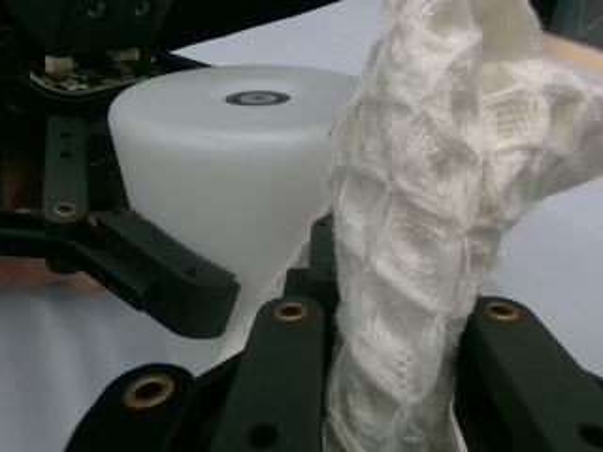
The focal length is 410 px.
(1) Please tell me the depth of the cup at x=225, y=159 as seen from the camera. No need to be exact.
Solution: around 0.12m
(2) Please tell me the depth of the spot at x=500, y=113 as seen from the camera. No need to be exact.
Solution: around 0.07m
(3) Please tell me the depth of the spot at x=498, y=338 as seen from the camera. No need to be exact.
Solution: around 0.06m
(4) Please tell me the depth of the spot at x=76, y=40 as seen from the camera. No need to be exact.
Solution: around 0.17m
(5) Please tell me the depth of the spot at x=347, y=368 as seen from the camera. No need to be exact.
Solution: around 0.07m
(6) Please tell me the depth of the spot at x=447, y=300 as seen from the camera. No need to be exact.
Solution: around 0.06m
